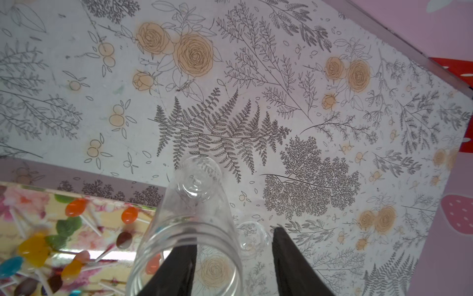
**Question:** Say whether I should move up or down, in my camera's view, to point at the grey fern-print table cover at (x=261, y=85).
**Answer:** up

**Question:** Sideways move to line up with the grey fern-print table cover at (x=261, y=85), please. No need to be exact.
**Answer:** 0.03 meters to the right

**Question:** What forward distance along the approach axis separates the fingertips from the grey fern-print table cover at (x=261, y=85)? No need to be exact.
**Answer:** about 0.14 meters

